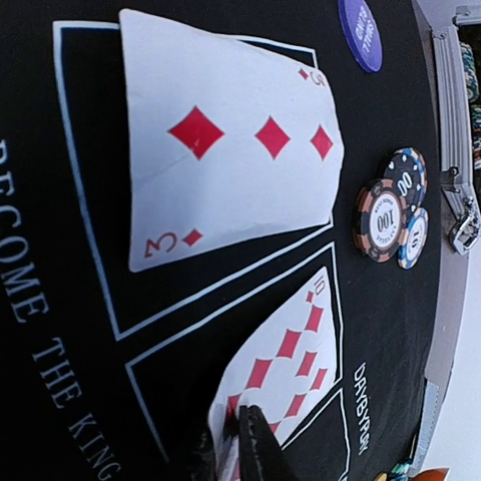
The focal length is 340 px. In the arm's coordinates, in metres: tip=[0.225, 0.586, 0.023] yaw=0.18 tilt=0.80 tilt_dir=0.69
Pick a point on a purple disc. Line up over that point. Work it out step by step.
Purple disc: pixel (356, 17)
Where the gripper would land: (218, 415)
Offset right in the picture ≈ 0.084 m
Offset up in the picture ≈ 0.161 m
Picture right, in the arm's axes = (cos(yaw), sin(yaw)) = (cos(0.18), sin(0.18)) = (0.984, 0.179)
Picture up, in the arm's axes = (-sin(yaw), cos(yaw)) = (-0.179, 0.984)
Move = offset right × picture right + offset up × picture up = 0.084 × (0.984, 0.179) + 0.161 × (-0.179, 0.984) = (0.054, 0.173) m
Target = tip + move = (0.225, 0.586) + (0.054, 0.173) = (0.279, 0.759) m
Length of the move = √(0.054² + 0.173²) = 0.181 m
Lined up before the move (within 0.02 m)? 0.181 ≥ 0.02, so no
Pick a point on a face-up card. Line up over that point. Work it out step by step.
Face-up card: pixel (238, 149)
Where the gripper would land: (218, 415)
Offset right in the picture ≈ 0.000 m
Offset up in the picture ≈ 0.077 m
Picture right, in the arm's axes = (cos(yaw), sin(yaw)) = (cos(0.18), sin(0.18)) = (0.984, 0.179)
Picture up, in the arm's axes = (-sin(yaw), cos(yaw)) = (-0.179, 0.984)
Move = offset right × picture right + offset up × picture up = 0.000 × (0.984, 0.179) + 0.077 × (-0.179, 0.984) = (-0.014, 0.076) m
Target = tip + move = (0.225, 0.586) + (-0.014, 0.076) = (0.211, 0.662) m
Length of the move = √((-0.014)² + 0.076²) = 0.077 m
Lined up before the move (within 0.02 m)? 0.077 ≥ 0.02, so no
